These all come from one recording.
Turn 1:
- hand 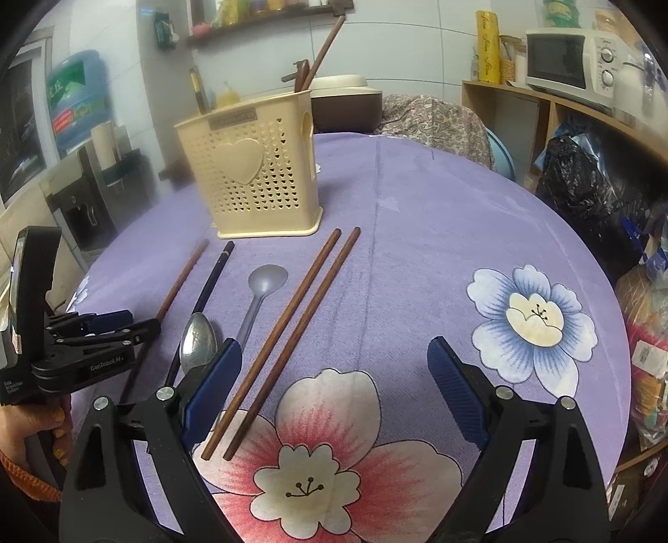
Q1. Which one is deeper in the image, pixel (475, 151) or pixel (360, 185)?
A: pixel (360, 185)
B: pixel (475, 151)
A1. B

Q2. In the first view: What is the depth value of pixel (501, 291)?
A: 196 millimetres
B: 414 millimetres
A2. A

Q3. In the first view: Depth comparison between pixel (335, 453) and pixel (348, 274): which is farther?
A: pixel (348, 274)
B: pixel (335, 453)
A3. A

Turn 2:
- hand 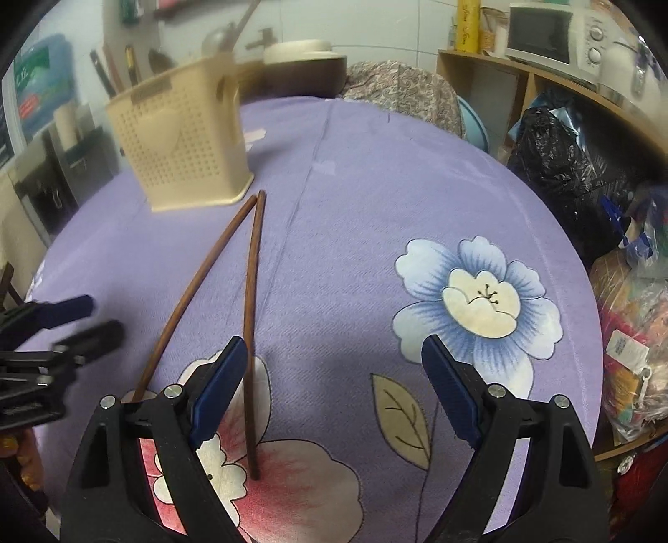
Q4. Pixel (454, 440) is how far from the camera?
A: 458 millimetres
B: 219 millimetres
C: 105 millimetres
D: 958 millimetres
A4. C

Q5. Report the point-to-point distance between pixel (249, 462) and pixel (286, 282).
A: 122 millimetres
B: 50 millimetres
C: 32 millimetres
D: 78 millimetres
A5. A

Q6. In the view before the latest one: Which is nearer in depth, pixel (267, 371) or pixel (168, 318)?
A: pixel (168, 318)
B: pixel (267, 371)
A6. B

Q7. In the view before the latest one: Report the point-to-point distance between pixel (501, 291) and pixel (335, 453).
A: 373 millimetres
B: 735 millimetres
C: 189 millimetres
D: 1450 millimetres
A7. C

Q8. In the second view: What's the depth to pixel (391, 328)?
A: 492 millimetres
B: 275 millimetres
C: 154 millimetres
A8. C

